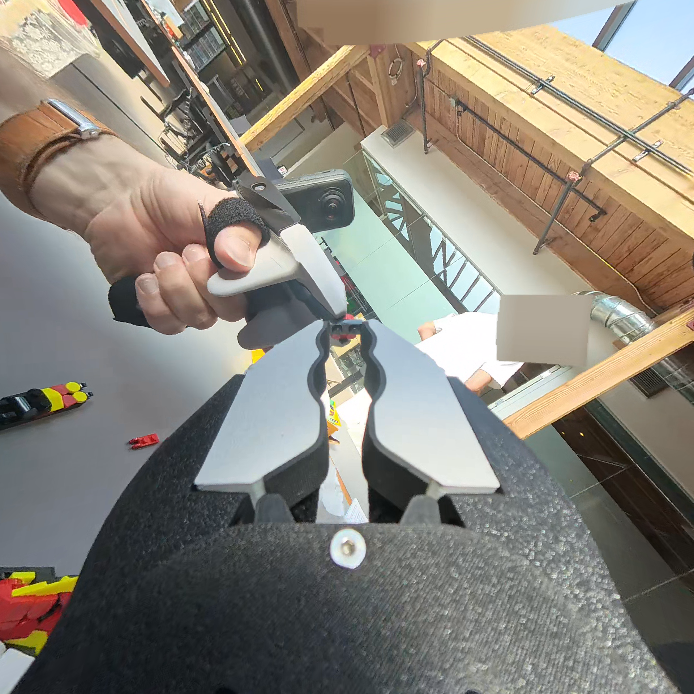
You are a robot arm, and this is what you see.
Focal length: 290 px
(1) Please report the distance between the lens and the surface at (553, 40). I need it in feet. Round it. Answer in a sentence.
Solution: It's about 10 ft away.
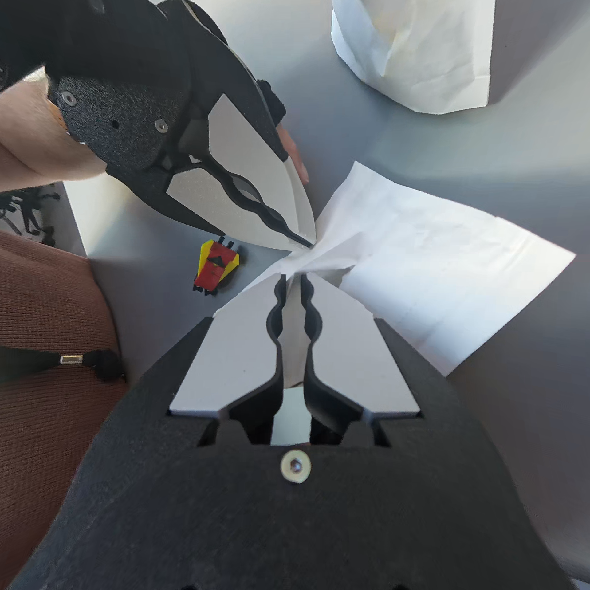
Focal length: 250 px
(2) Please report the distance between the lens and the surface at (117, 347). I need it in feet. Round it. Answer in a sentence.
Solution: It's about 1 ft away.
